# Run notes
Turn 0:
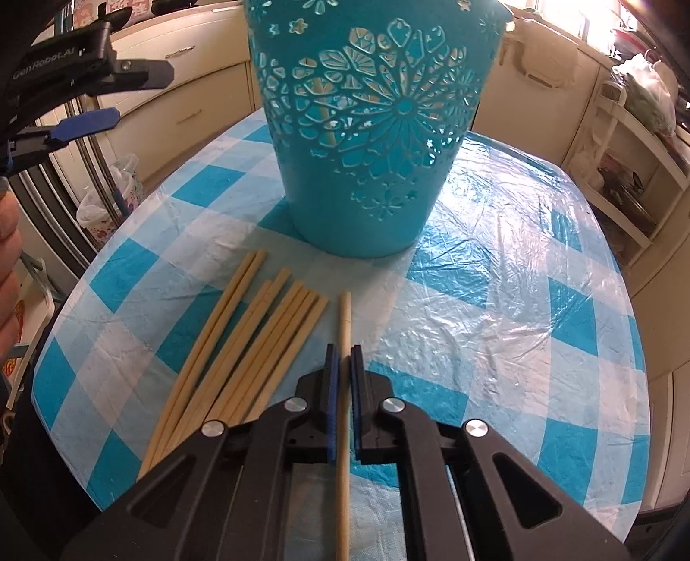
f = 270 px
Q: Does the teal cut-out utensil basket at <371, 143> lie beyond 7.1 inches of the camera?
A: no
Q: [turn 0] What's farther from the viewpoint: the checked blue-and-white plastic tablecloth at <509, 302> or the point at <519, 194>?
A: the point at <519, 194>
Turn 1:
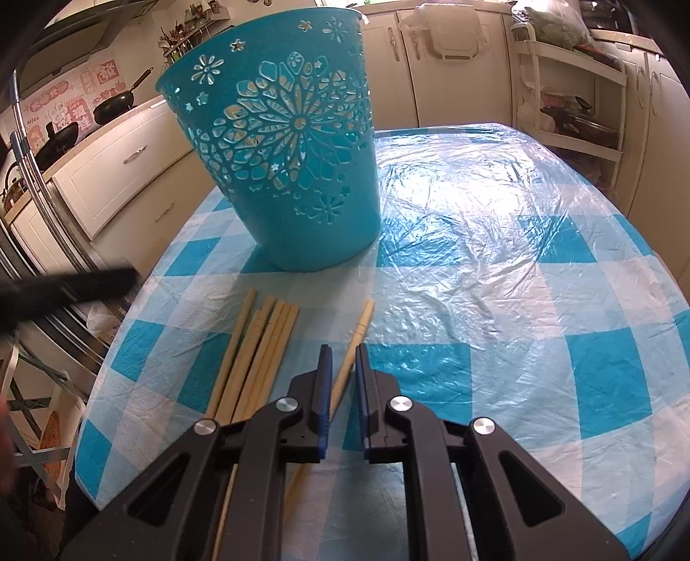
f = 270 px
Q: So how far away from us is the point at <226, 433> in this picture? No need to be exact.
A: 3 inches
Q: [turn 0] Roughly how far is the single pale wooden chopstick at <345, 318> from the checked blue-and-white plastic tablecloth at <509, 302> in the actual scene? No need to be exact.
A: 4 inches
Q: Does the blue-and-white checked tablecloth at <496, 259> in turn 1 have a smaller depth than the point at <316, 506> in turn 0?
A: no
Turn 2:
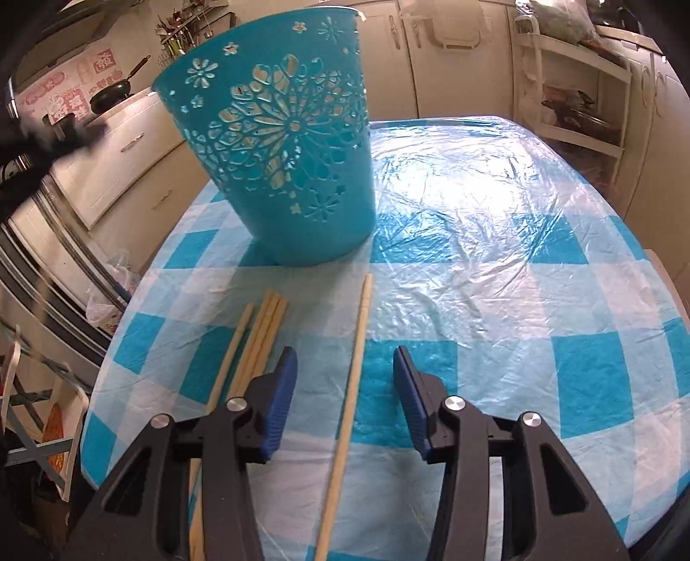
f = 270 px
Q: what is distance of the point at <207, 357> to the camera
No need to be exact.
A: 6 inches
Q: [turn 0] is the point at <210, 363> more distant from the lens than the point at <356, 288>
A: no
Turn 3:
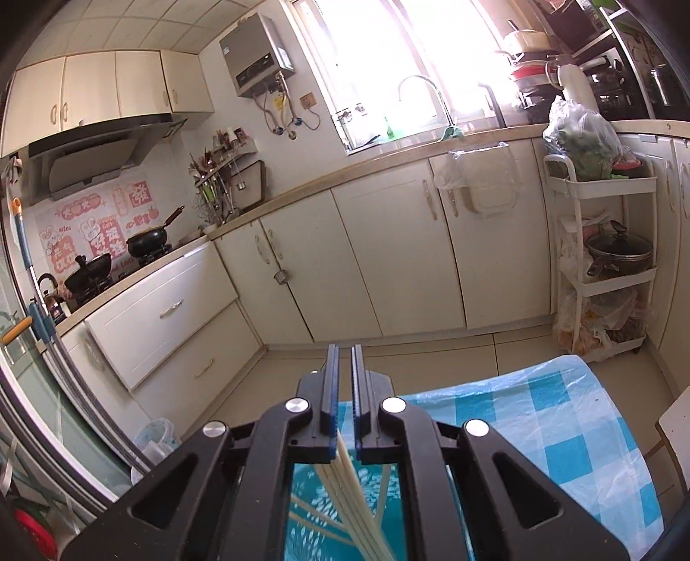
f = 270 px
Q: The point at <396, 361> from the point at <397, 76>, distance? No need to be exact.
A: 57 inches
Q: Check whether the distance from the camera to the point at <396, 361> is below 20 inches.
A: no
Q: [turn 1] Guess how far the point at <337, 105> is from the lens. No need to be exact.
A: 4 inches
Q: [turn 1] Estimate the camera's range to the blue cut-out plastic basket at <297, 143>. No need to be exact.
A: 5 inches
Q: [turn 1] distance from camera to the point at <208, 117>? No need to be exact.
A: 4 inches
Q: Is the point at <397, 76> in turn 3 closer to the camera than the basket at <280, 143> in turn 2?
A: no
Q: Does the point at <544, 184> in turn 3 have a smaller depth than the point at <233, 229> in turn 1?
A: no
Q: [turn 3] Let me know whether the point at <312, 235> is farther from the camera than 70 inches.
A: no
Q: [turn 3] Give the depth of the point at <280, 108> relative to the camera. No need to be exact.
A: 50 inches
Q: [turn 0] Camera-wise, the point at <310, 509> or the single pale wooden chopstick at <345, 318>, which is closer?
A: the point at <310, 509>
